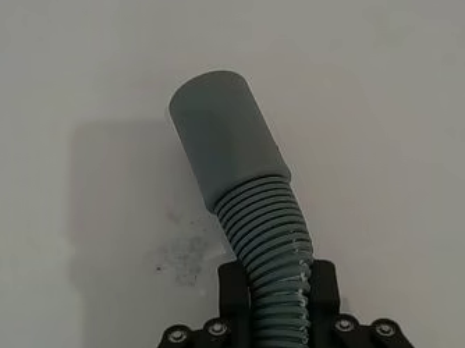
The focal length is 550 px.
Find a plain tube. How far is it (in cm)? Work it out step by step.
Pixel: (241, 167)
Opposite edges: (229, 239), (302, 216)
Apparent span = √((302 − 229)² + (239 − 216)²) = 77 px
Actual span ≈ 2.4 cm
Depth = focal length × actual span / apparent span = 550 × 2.4 / 77 = 17.1 cm
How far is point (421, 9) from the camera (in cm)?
21.5
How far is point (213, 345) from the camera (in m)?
0.15
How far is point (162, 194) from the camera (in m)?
0.19
